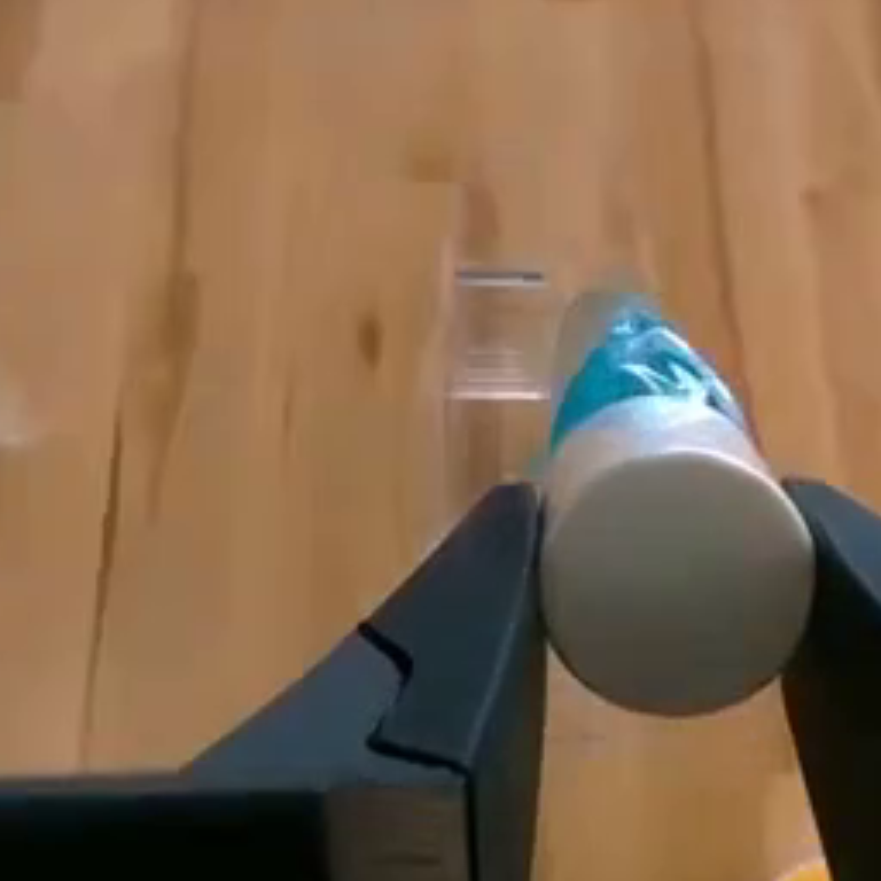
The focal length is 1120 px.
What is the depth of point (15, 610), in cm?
34.9
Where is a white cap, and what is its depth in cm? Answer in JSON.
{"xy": [683, 548], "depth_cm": 9.0}
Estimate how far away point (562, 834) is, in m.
0.37
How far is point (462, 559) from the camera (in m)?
0.09
